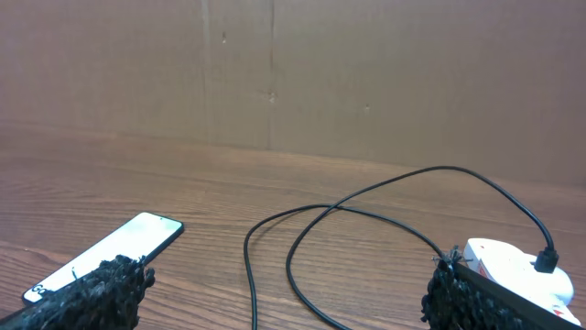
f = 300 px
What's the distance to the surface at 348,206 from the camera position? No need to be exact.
47 cm

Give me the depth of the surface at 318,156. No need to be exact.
64 cm

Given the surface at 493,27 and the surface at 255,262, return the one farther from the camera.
The surface at 493,27

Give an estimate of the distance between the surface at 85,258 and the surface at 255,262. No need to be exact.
19 cm

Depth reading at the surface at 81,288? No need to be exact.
7 cm

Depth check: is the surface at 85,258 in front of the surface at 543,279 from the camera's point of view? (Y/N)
N

